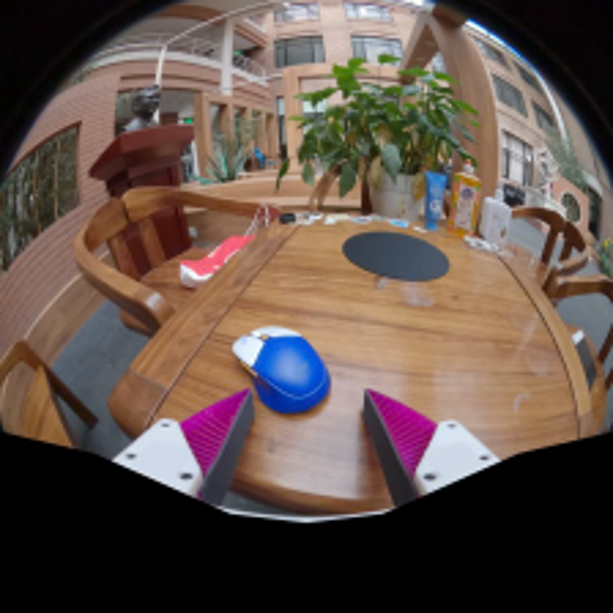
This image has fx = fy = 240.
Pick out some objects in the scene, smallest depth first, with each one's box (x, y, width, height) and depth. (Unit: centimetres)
- blue and white mouse: [233, 326, 98, 87]; 19.0 cm
- black round mat: [342, 233, 107, 49]; 41.3 cm
- orange bottle: [449, 161, 33, 74]; 45.3 cm
- white bottle: [479, 186, 33, 60]; 45.7 cm
- blue tube: [424, 172, 22, 58]; 48.3 cm
- red and white bag: [181, 235, 74, 52]; 62.0 cm
- wooden podium: [90, 126, 104, 153]; 101.1 cm
- wooden chair: [74, 186, 191, 151]; 140.0 cm

